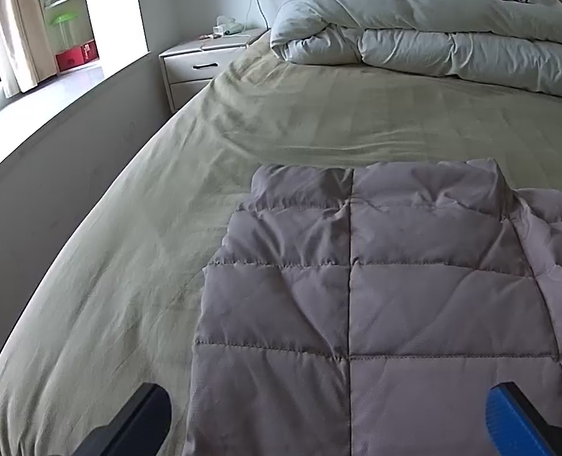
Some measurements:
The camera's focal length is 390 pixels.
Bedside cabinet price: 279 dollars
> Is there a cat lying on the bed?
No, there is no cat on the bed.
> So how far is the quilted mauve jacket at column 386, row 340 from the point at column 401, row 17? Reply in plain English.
Roughly 90.3cm in a straight line.
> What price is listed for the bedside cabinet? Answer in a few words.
279 dollars
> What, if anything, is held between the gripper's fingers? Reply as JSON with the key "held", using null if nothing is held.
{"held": null}
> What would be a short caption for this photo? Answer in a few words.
Quilted item on a bed
